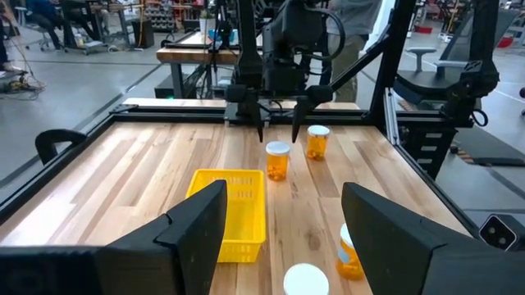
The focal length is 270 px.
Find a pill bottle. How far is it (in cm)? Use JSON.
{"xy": [277, 148], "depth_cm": 49.5}
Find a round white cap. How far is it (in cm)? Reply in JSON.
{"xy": [305, 278], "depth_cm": 27.0}
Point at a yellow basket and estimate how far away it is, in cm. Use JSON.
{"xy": [244, 230], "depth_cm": 40.5}
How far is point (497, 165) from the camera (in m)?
2.221
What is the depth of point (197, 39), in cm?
194.0
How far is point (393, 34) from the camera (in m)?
0.625
